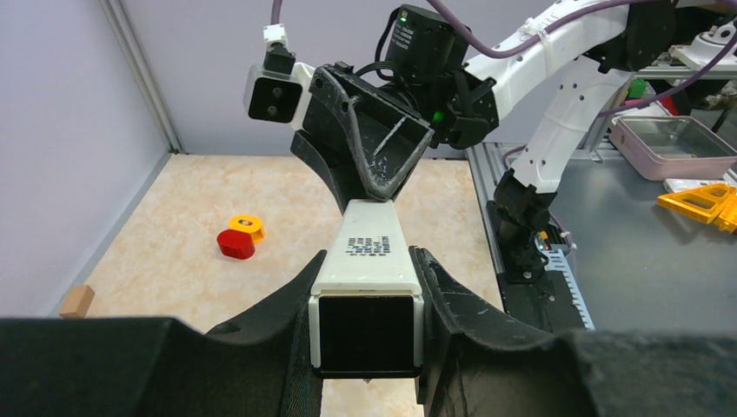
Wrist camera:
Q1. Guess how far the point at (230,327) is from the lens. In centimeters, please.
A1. 7.4 cm

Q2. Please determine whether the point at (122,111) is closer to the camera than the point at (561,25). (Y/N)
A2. N

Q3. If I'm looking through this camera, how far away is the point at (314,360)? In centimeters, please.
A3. 9.1 cm

